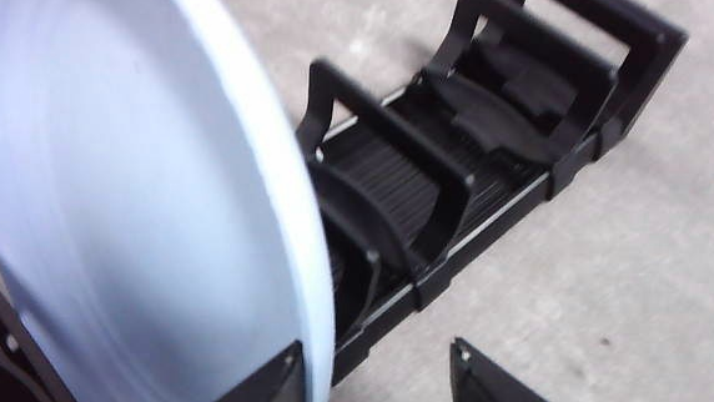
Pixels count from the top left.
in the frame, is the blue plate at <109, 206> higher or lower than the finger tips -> higher
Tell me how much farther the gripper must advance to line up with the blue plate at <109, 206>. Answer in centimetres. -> 8.2cm
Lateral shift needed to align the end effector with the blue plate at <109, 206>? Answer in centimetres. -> 9.7cm to the left
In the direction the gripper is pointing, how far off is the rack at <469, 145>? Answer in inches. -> 9.3in
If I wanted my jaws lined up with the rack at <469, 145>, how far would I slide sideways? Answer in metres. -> 0.056m to the right
